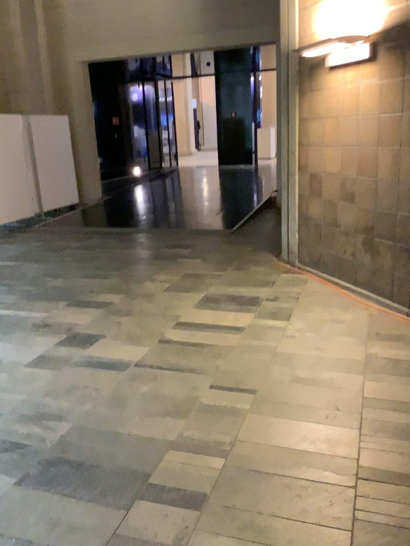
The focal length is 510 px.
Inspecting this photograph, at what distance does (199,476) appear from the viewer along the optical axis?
235cm

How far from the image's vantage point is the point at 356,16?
4073 mm

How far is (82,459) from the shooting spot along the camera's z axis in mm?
2494

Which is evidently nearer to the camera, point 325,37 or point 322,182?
point 325,37

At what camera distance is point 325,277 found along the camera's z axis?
4.94 metres

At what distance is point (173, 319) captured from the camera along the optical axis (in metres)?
4.20

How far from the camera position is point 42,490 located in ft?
7.52

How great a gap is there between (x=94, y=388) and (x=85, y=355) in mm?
511

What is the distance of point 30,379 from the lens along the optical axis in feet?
10.9

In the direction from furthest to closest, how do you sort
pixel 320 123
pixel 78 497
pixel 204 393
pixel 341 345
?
pixel 320 123 > pixel 341 345 > pixel 204 393 > pixel 78 497

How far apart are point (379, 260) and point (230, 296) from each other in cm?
133

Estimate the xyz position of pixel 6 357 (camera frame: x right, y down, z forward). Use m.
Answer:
(-1.42, 0.61, 3.63)

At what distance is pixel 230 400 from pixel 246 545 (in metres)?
1.09

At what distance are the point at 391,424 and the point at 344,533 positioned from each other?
84 cm

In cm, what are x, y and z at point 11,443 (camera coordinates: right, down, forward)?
(-101, 89, 266)

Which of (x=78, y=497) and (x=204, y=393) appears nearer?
(x=78, y=497)

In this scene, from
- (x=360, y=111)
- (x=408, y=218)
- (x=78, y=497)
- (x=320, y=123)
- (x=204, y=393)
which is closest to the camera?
(x=78, y=497)

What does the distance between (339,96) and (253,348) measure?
2423 millimetres

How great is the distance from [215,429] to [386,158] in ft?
8.51

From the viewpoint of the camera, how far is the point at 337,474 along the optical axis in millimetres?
2305

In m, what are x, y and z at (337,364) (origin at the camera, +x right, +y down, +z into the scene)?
(0.87, 0.60, 3.32)

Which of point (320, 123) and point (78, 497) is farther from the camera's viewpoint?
point (320, 123)

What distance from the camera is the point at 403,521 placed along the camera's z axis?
2.02m
